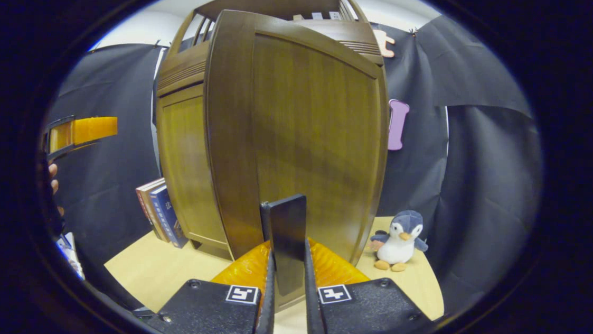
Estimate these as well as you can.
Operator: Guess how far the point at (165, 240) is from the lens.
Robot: 50.3 centimetres.
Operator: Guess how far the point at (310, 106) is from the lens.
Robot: 17.6 centimetres.
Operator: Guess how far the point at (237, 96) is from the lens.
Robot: 12.2 centimetres.
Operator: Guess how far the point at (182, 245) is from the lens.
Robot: 50.9 centimetres.
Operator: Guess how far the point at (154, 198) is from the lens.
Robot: 41.4 centimetres.
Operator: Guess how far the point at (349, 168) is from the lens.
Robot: 24.4 centimetres.
